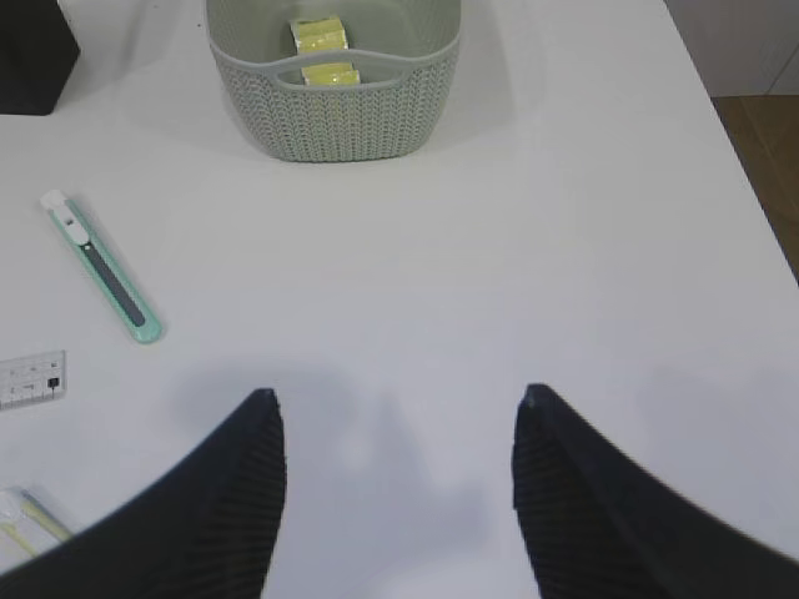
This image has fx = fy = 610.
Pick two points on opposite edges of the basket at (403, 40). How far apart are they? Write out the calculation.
Physical size ≈ 13.4 cm
Edges: (224, 81), (451, 81)
Apparent size = 451 - 224 = 227 px
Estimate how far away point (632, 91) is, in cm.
46.5
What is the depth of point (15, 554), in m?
0.284
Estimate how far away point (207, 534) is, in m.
0.076
